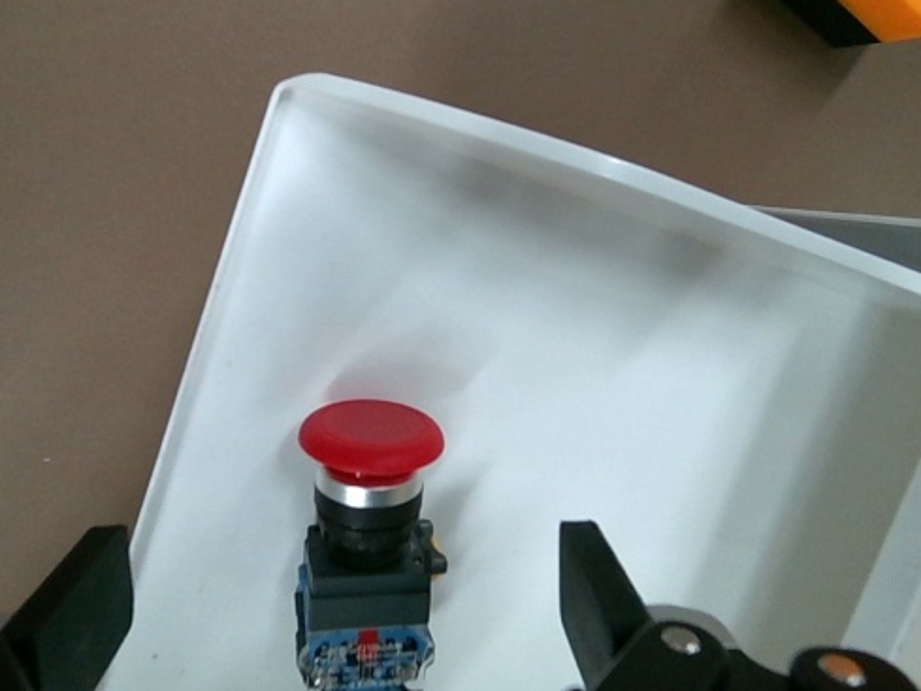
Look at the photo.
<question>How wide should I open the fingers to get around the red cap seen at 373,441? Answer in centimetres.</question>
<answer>roughly 3.7 centimetres</answer>
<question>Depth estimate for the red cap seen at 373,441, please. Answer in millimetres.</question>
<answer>187 millimetres or so.</answer>
